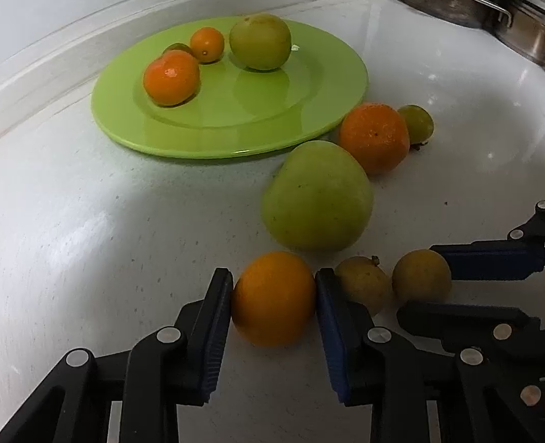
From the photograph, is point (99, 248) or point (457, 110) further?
point (457, 110)

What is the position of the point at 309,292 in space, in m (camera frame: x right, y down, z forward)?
(0.014, 0.027, 0.115)

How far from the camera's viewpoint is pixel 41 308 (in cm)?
12.9

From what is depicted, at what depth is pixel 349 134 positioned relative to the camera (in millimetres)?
163

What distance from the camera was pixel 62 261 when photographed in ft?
0.476

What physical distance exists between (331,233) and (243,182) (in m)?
0.074

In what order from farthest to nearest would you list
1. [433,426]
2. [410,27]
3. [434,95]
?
[410,27] → [434,95] → [433,426]

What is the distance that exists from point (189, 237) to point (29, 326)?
10.6 cm

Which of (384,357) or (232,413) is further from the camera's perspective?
(232,413)

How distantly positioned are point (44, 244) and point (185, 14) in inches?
10.94

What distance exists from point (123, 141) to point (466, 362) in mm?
194

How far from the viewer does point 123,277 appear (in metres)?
0.142

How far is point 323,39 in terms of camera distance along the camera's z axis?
254mm

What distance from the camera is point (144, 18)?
0.251m

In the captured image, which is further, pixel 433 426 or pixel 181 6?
pixel 181 6

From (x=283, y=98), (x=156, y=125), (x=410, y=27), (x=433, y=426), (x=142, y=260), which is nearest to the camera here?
(x=433, y=426)

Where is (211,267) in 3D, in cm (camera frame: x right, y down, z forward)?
(-2.9, 2.2, 14.8)

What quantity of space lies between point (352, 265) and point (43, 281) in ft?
0.526

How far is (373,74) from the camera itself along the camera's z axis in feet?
0.837

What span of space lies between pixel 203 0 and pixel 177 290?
31.5 cm

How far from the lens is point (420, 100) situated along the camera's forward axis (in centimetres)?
23.5

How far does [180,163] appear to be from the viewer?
0.186 meters

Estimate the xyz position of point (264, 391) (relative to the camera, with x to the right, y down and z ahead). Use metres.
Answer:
(-0.003, 0.070, 0.116)
